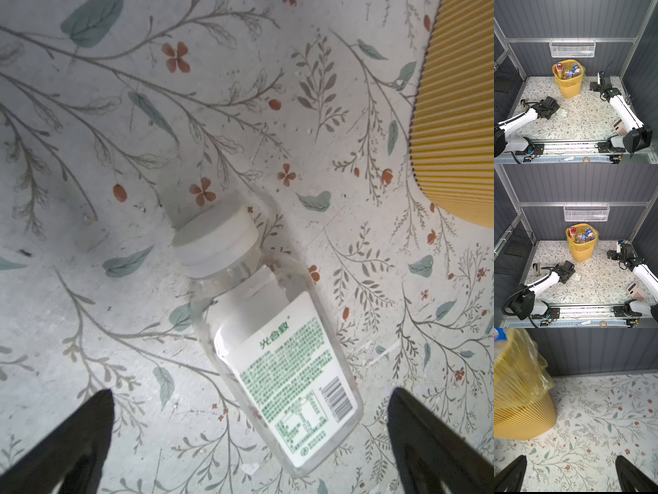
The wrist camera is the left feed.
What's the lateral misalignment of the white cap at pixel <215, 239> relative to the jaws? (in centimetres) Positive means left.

1.3

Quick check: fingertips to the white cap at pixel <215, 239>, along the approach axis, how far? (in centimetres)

4.6

